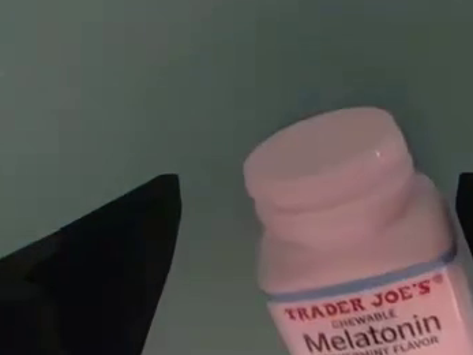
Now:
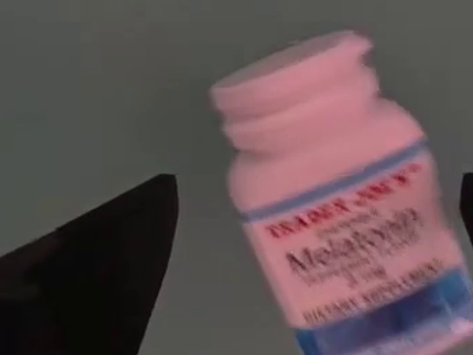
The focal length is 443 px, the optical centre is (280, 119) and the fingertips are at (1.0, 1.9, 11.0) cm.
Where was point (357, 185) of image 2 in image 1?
[378, 287]
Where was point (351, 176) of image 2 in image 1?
[371, 278]
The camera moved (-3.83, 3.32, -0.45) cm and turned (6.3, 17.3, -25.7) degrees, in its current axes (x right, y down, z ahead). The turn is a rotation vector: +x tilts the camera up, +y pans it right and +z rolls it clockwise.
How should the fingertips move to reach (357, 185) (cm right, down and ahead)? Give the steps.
In image 1: (378, 287)
Lens distortion: small
Without the rotation = (378, 287) rotated by (-6.3, -17.3, 25.7) degrees = (150, 343)
Disparity in x = 150 - 357 = -207 px
Pixels from centre = 150 - 280 = -130 px
Depth = (focal length · move right - pixels from centre · move ahead) / disparity = (443 · (-3.83) - (-130) · (-0.45)) / (-207) = (-1696.69 - 58.5) / (-207) = -1755.19 / (-207) = 8.5 cm
Right of the camera = (x - centre x) · depth / focal length = (357 - 280) · 8.5 / 443 = 1.5 cm
Down from the camera = (y - centre y) · depth / focal length = (185 - 119) · 8.5 / 443 = 1.3 cm
From the fingertips = (right, down, depth) - fingertips = (1.5, 1.3, 8.5) - (1.0, 1.9, 11.0) = (0.5, -0.6, -2.5) cm
Between the fingers? maybe
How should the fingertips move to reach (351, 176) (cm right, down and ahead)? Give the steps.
In image 1: (371, 278)
Lens distortion: small
Without the rotation = (371, 278) rotated by (-6.3, -17.3, 25.7) degrees = (148, 331)
Disparity in x = 148 - 351 = -203 px
Pixels from centre = 148 - 280 = -132 px
Depth = (focal length · move right - pixels from centre · move ahead) / disparity = (443 · (-3.83) - (-132) · (-0.45)) / (-203) = (-1696.69 - 59.4) / (-203) = -1756.09 / (-203) = 8.7 cm
Right of the camera = (x - centre x) · depth / focal length = (351 - 280) · 8.7 / 443 = 1.4 cm
Down from the camera = (y - centre y) · depth / focal length = (176 - 119) · 8.7 / 443 = 1.1 cm
From the fingertips = (right, down, depth) - fingertips = (1.4, 1.1, 8.7) - (1.0, 1.9, 11.0) = (0.4, -0.8, -2.3) cm
Between the fingers? maybe
